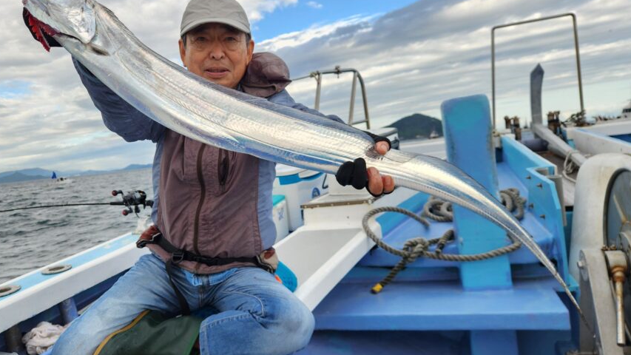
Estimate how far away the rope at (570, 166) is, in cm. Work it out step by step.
Opposite edges: (571, 153), (567, 179)
Real size ≈ 12.8 cm
Size in pixels = sqrt((571 - 567)^2 + (179 - 153)^2) = 26 px
Focal length ≈ 480 px
Distance from the camera = focal length * real size / size in pixels = 480 * 12.8 / 26 = 236.3 cm
